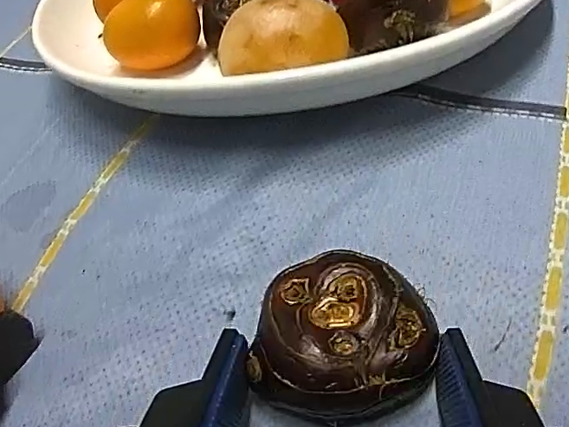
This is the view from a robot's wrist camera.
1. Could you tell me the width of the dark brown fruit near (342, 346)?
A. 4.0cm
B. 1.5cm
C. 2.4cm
A.
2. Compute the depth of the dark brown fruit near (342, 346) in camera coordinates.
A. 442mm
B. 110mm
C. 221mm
B.
